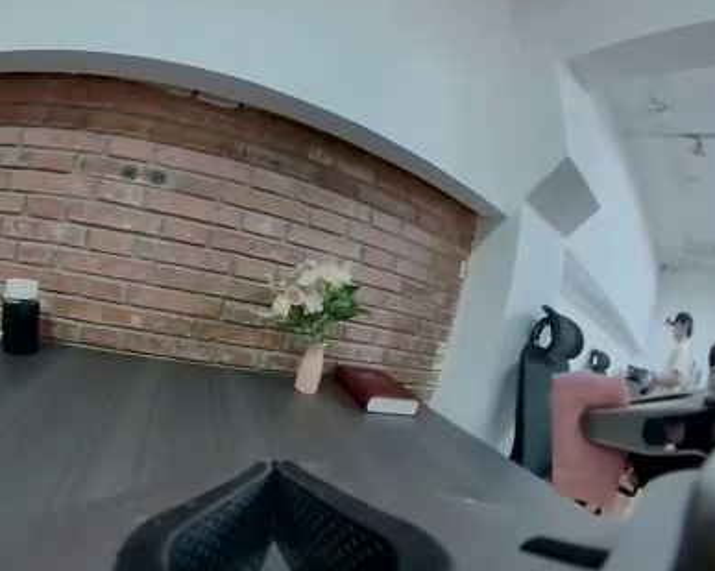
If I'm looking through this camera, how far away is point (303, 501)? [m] 0.075 meters, roughly.
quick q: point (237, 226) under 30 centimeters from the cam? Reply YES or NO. NO.
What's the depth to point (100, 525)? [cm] 12.2 centimeters or so.
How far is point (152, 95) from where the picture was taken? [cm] 50.1 centimeters from the camera.
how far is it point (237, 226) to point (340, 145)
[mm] ~388 millimeters
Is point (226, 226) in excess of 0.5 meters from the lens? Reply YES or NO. YES.
